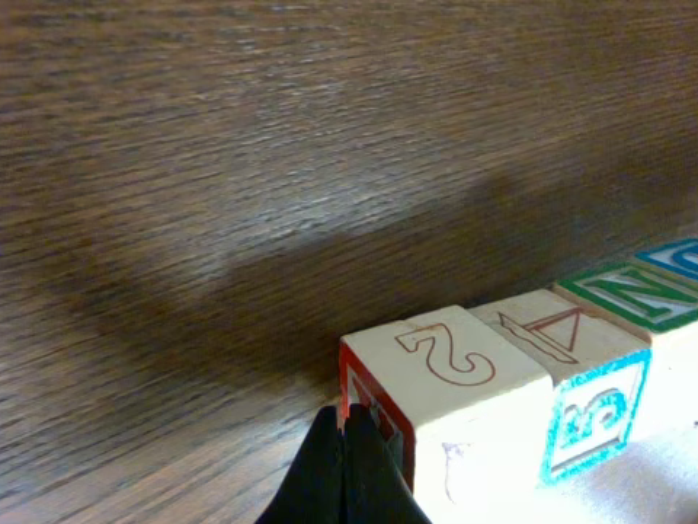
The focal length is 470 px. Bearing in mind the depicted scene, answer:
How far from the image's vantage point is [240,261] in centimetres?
8.3

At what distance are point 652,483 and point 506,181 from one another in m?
0.230

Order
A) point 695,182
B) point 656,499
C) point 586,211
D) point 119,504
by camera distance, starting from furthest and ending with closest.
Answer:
point 656,499 > point 695,182 > point 586,211 > point 119,504

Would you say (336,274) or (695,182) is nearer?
(336,274)

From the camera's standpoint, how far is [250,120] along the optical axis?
0.076 metres

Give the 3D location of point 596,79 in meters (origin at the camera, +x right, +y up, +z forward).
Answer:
(0.062, 0.046, 0.117)

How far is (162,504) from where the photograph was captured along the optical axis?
9.2 cm

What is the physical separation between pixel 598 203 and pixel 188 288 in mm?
115

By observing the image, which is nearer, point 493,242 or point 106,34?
point 106,34

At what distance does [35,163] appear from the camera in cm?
6.3

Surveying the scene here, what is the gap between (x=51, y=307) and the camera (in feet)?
0.229

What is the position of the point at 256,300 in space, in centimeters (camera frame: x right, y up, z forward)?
(-1.7, -0.7, 8.8)

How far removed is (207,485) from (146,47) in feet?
0.267

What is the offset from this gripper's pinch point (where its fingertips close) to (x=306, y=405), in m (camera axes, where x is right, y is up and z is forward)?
(-0.008, 0.003, 0.007)

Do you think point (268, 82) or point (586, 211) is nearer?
point (268, 82)

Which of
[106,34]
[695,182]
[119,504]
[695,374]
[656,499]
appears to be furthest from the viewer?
[656,499]

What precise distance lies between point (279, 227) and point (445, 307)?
0.149 ft

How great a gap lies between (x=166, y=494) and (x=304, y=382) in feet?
0.112

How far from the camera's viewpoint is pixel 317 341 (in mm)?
98

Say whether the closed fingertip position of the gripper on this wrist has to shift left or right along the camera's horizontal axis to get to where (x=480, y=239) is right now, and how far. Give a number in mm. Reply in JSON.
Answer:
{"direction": "right", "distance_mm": 33}

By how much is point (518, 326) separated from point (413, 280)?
1.06 inches

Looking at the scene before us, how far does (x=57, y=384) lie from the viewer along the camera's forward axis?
2.91 inches

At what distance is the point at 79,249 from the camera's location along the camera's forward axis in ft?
0.228

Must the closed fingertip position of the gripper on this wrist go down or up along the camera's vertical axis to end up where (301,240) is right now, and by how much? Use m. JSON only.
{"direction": "up", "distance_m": 0.038}

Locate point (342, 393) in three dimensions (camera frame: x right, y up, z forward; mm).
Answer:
(-1, -29, 104)

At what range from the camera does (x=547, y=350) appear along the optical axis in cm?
10.0

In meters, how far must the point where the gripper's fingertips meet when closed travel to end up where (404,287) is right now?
0.033
